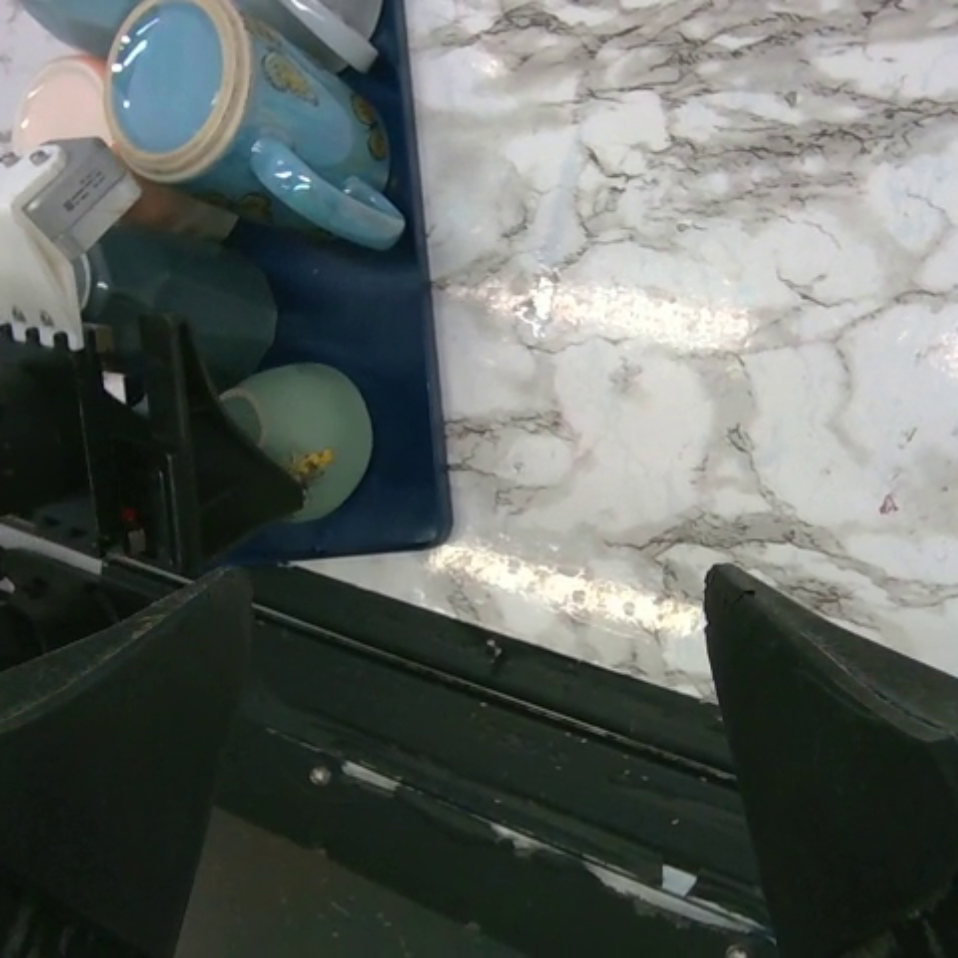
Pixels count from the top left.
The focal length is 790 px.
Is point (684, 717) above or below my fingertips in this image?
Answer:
Below.
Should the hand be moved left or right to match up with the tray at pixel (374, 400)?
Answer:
Left.
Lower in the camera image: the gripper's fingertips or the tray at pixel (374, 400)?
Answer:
The gripper's fingertips.
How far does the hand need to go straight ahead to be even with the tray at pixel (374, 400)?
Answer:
23.0 cm.
